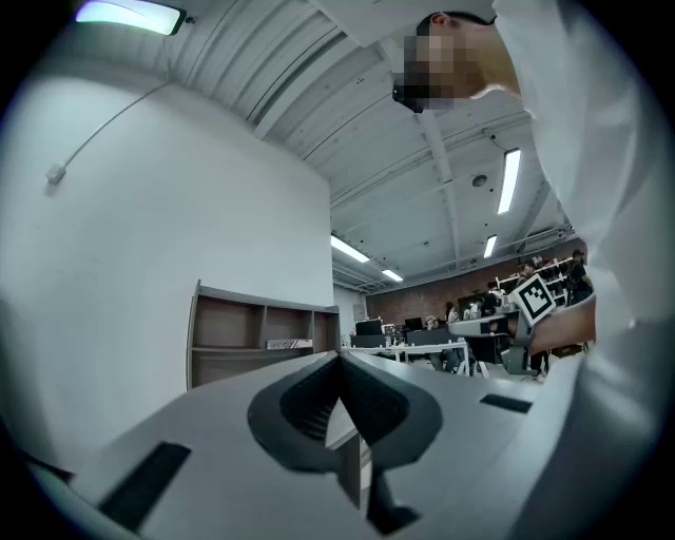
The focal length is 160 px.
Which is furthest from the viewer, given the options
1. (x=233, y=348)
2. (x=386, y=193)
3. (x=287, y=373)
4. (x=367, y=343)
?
(x=367, y=343)

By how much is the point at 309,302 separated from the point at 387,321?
4.79 m

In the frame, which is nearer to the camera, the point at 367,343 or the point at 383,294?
the point at 367,343

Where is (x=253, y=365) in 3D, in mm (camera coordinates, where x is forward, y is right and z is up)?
(687, -422, -478)

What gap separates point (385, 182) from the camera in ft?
6.57

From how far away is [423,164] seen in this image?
1.66 metres

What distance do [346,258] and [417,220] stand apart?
1.99 metres

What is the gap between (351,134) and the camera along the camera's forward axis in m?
1.38

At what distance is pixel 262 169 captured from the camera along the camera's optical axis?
1.09 m

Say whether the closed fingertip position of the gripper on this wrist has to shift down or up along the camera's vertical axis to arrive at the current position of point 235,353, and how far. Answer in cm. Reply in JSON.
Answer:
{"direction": "down", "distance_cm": 34.1}

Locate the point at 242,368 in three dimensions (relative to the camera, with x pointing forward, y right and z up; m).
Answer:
(0.639, -0.462, -0.475)

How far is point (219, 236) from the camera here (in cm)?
74.4

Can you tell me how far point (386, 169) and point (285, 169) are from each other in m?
1.27

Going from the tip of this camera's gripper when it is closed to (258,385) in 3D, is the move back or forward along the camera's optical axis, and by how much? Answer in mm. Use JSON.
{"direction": "back", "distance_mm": 49}

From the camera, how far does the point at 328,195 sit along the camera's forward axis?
181.6 cm

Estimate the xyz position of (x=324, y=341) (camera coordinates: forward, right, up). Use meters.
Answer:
(1.114, -0.092, -0.514)

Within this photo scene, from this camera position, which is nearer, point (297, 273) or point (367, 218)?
point (297, 273)

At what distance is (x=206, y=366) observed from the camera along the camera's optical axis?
51.9cm

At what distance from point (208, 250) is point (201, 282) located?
169mm

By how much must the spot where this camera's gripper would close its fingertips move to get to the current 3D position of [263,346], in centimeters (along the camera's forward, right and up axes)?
(55.6, -35.1, -29.7)

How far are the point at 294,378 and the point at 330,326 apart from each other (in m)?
1.14

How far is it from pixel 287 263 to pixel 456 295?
5.53 m

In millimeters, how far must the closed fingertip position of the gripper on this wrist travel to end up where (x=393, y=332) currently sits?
3176

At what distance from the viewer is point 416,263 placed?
4586 mm

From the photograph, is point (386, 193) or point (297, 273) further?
point (386, 193)

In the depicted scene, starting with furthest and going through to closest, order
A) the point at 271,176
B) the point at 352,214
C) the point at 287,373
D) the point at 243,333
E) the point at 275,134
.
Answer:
the point at 352,214 > the point at 275,134 > the point at 271,176 > the point at 243,333 > the point at 287,373

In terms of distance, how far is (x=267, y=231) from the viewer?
3.295 feet
